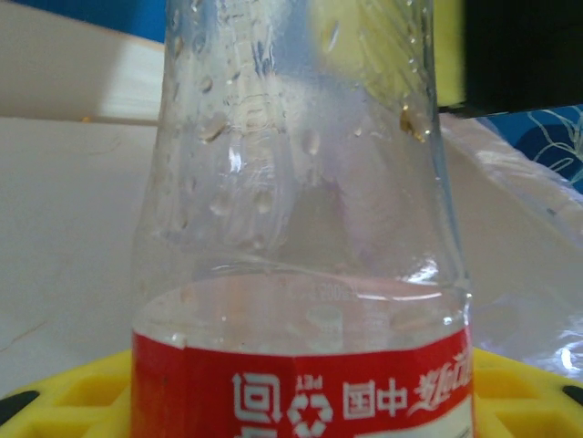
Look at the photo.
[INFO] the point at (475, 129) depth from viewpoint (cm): 35.3
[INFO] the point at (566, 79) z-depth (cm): 12.0
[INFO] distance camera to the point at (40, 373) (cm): 27.0
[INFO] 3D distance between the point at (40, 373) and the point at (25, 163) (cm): 24.6
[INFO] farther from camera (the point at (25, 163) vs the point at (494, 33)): point at (25, 163)
